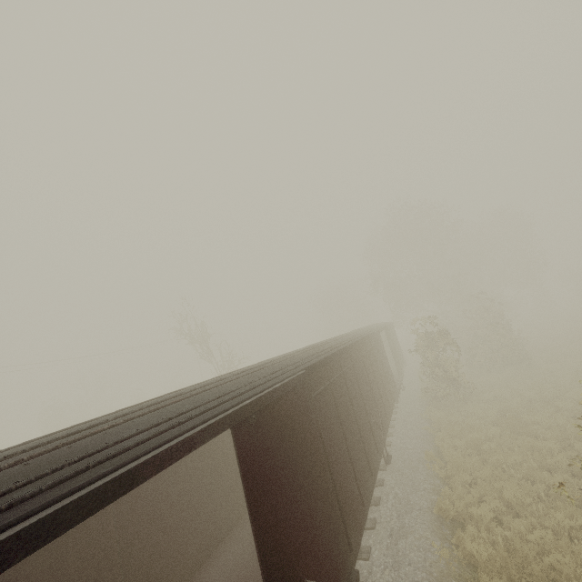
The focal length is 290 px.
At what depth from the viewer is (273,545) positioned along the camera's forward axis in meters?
3.55

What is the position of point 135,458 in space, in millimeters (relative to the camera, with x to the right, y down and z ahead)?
(-1266, 1370, 2377)

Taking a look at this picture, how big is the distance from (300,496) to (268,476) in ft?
3.11

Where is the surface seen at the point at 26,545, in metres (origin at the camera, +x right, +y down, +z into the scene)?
(-1.45, 1.39, 1.60)

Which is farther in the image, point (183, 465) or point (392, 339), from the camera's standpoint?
point (392, 339)

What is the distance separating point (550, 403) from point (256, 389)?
599 inches

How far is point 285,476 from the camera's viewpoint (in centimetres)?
421

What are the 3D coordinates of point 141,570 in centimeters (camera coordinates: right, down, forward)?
(-268, 502, 522)

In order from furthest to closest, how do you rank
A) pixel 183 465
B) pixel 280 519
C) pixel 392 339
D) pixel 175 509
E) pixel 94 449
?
pixel 392 339
pixel 183 465
pixel 175 509
pixel 280 519
pixel 94 449

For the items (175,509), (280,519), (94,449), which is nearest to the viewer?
(94,449)

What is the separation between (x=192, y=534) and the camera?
6.32 m

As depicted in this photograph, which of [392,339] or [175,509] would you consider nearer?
[175,509]

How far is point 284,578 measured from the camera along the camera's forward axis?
3541mm

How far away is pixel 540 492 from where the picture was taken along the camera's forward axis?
7922 mm

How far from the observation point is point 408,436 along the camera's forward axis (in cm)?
1348

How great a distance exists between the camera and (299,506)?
430 centimetres

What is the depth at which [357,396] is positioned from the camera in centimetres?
895

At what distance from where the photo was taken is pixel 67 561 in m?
4.41

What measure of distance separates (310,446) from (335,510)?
51.2 inches

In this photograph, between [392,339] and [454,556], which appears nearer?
[454,556]

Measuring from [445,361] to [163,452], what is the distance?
17072 mm
